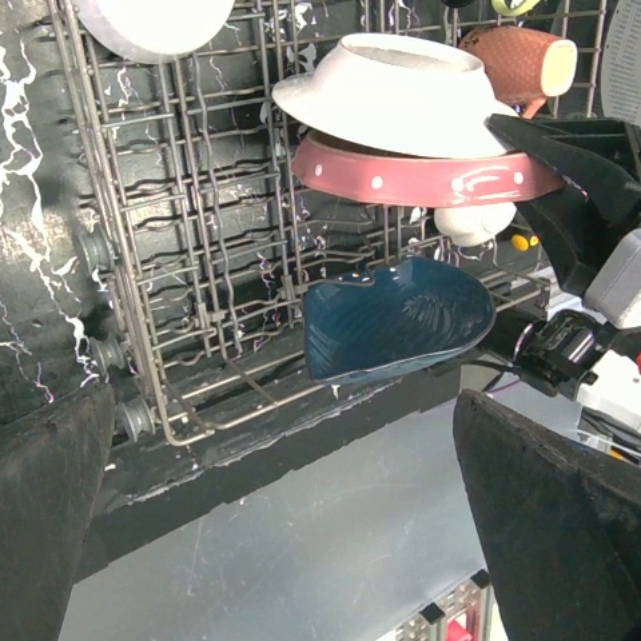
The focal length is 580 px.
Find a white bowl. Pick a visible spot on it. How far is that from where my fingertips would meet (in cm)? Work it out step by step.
Where the fingertips would meet: pixel (280, 395), depth ≈ 14.9 cm
White bowl: pixel (152, 30), depth ≈ 34.0 cm
Ahead = object depth - fingertip depth = 34.0 - 14.9 = 19.1 cm
Right of the fingertips ≈ -7.9 cm
Down from the fingertips ≈ -19.3 cm
Straight-line distance = √(ahead² + right² + down²) = √(19.1² + (-7.9)² + (-19.3)²) = 28.3 cm
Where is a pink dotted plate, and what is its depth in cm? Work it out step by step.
Position in the image: (365, 174)
Opposite edges: (292, 162), (554, 190)
Apparent size = √((554 - 292)² + (190 - 162)²) = 263 px
True size ≈ 16.5 cm
Distance from the camera = focal length × true size / apparent size = 580 × 16.5 / 263 = 36.4 cm
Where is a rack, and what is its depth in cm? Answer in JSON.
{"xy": [211, 243], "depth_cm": 47.6}
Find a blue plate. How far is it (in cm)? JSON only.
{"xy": [393, 319], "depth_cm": 50.2}
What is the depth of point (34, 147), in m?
0.382
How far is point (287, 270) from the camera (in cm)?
51.4
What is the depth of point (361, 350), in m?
0.457
